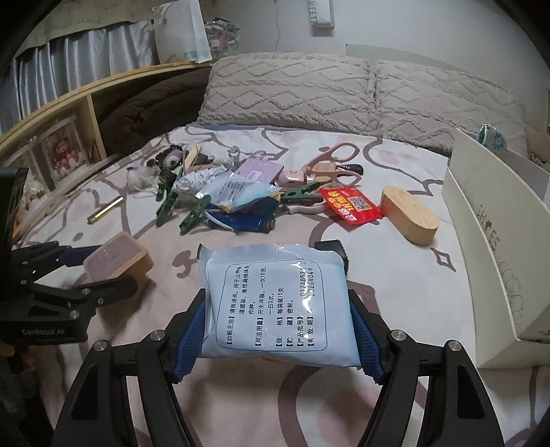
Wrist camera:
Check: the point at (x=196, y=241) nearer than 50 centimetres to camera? Yes
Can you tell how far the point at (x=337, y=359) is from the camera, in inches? 2.9 inches
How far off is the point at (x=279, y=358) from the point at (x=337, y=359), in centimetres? 2.5 centimetres
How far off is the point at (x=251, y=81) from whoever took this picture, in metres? 0.658 metres
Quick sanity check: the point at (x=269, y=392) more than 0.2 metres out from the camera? No
